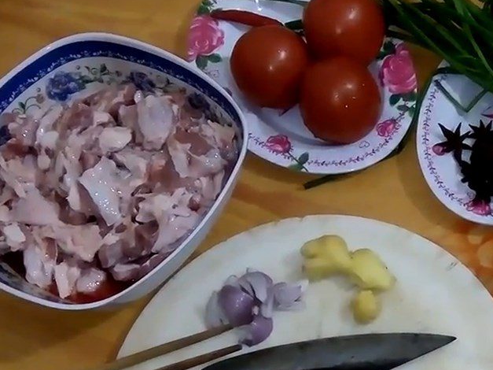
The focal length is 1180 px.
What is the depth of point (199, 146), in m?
0.82
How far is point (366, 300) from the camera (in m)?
0.81
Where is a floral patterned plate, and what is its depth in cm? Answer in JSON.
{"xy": [290, 125], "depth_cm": 88.0}
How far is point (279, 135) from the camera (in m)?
0.87
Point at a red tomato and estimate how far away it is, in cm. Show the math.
Location: (340, 100)
Endpoints: (328, 59), (351, 142)
Apparent size = √((351 - 328)² + (142 - 59)²) = 86 px
True size ≈ 6.1 cm
Depth = focal length · true size / apparent size = 1180 · 6.1 / 86 = 83.7 cm
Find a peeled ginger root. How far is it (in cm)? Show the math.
Location: (351, 268)
Endpoints: (307, 241), (381, 306)
Apparent size = √((381 - 307)² + (306 - 241)²) = 98 px
True size ≈ 6.9 cm
Depth = focal length · true size / apparent size = 1180 · 6.9 / 98 = 83.1 cm
